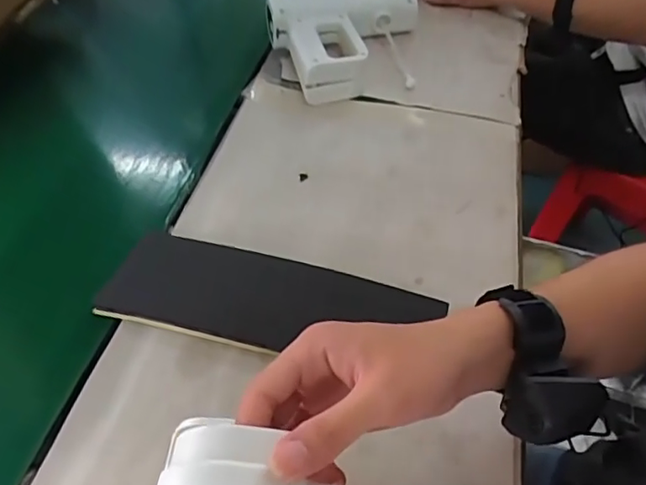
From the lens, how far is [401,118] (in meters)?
0.682

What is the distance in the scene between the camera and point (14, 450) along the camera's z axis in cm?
106.1

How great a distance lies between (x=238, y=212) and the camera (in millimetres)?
559

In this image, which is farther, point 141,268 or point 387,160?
point 387,160

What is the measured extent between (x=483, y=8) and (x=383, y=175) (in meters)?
0.392

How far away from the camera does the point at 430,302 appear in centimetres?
49.2

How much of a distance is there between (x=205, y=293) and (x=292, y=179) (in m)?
0.165

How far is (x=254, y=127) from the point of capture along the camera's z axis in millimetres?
643

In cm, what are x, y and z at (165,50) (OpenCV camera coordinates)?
(-38.8, -47.8, 139.4)

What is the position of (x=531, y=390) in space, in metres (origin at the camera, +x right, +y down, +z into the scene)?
(0.113, 0.080, 0.296)

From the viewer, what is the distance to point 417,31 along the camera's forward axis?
0.783m

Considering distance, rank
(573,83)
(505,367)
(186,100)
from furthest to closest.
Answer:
(186,100) > (573,83) > (505,367)

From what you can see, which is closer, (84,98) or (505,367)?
(505,367)

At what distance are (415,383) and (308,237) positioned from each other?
27.6cm

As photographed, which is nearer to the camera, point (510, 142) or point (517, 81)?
point (510, 142)

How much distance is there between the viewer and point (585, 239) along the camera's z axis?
1571mm

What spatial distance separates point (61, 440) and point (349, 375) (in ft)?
0.839

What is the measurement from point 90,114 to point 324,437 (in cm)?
166.8

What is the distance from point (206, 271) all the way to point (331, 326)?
24.1 cm

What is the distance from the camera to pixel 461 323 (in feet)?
1.032

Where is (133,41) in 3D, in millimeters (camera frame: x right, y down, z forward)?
(-471, -503, 1409)

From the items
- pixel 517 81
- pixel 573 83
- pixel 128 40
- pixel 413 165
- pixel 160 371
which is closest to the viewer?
pixel 160 371

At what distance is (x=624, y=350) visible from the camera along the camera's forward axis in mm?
362
